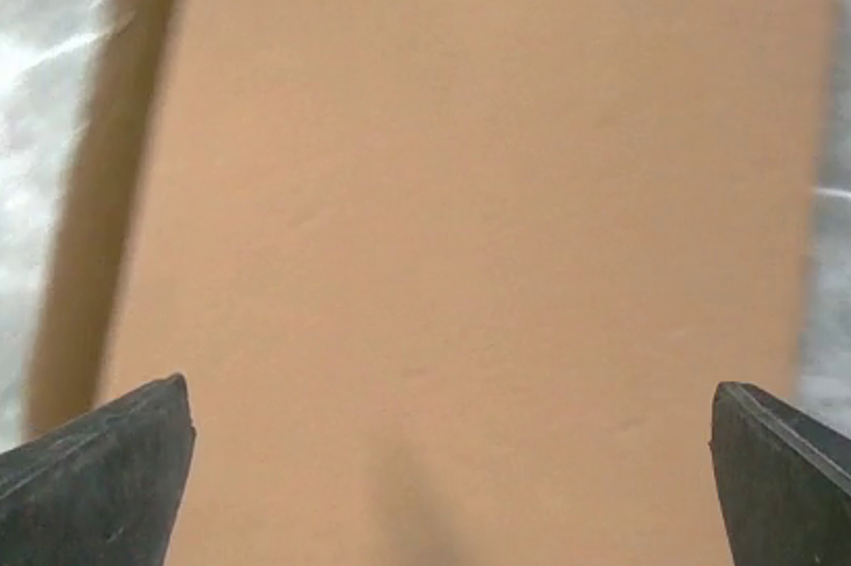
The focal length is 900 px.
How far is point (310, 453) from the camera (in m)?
0.230
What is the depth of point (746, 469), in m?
0.131
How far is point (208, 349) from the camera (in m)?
0.230
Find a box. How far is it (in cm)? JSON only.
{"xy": [447, 164], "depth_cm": 24.2}
